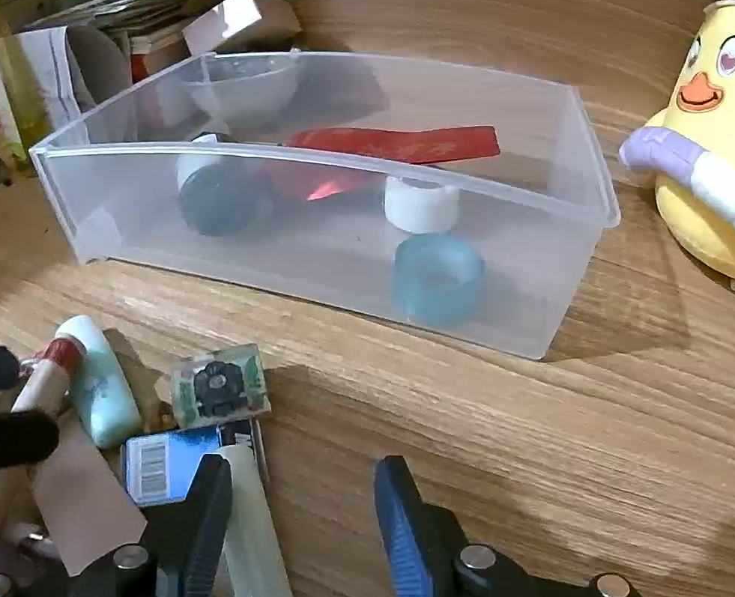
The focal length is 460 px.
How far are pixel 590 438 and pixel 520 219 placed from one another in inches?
3.31

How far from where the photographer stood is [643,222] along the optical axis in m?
0.271

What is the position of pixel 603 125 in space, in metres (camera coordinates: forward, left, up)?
(0.325, -0.195, 0.144)

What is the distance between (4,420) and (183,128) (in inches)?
9.53

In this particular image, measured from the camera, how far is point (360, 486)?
0.141 m

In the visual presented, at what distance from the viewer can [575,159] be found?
20.0cm

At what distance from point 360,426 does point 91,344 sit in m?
0.114

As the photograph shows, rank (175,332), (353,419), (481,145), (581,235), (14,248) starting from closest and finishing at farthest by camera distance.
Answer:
(581,235)
(353,419)
(175,332)
(481,145)
(14,248)

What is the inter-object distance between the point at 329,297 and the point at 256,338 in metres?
0.035

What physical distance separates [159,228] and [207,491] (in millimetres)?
146

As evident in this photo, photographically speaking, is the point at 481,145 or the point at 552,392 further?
the point at 481,145

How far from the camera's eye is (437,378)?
0.175m

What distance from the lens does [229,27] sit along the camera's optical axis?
0.307m

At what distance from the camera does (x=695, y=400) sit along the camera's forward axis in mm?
166

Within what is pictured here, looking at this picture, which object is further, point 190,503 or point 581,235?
point 581,235

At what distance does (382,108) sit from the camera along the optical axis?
285mm

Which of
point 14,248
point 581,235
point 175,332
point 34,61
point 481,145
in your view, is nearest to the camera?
point 581,235

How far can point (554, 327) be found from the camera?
0.167 metres

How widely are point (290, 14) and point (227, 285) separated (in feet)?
0.904

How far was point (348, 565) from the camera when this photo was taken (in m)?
0.121

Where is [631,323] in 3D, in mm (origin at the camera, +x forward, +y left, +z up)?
(199, -129, -8)

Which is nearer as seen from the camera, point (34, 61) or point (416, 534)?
point (416, 534)

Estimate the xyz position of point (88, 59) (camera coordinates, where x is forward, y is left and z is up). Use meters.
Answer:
(0.279, 0.206, 0.197)
